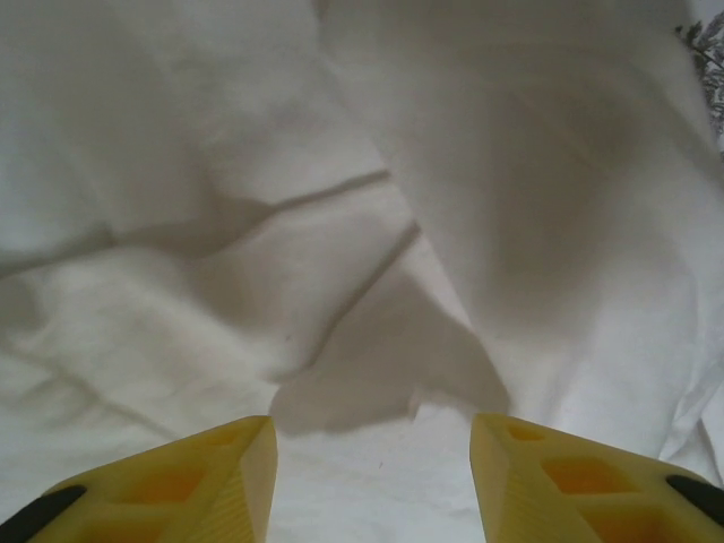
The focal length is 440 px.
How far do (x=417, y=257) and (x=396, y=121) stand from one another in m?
0.04

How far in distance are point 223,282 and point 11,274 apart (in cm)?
4.3

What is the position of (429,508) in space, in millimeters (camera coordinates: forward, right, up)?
(219, 32, -118)

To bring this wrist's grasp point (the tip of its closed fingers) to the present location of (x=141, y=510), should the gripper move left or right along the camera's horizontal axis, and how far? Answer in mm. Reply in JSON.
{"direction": "left", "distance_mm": 32}

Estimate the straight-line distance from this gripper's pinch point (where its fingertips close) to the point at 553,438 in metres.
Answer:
0.04

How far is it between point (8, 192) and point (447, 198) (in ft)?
0.30

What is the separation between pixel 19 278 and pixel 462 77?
4.07 inches

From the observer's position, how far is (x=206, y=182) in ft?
0.30

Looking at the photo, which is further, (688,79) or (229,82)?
(688,79)

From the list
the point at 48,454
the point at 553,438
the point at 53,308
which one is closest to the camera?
the point at 553,438

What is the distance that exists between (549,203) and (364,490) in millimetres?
144

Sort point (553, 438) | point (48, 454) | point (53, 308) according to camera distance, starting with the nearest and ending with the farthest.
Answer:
1. point (553, 438)
2. point (53, 308)
3. point (48, 454)

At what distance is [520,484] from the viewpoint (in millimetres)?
65

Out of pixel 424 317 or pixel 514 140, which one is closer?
pixel 514 140

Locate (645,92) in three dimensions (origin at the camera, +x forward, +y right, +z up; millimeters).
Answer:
(105, 67, 43)

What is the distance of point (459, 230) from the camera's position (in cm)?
11.5

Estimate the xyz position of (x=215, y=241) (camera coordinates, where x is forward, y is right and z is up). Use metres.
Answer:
(0.100, -0.034, 0.007)

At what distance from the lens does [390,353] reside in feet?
0.45

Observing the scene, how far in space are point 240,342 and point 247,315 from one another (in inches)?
0.39

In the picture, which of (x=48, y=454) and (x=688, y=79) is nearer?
(x=688, y=79)

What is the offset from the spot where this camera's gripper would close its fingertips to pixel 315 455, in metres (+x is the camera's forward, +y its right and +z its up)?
(0.069, -0.021, -0.033)

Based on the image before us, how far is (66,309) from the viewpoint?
0.10 metres

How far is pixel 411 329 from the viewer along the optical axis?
0.439 feet

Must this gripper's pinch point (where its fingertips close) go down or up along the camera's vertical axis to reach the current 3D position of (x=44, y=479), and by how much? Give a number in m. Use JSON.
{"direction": "down", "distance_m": 0.029}

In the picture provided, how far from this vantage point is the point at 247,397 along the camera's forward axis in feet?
0.44

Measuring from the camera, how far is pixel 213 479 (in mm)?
66

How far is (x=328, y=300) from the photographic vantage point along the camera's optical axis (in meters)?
0.12
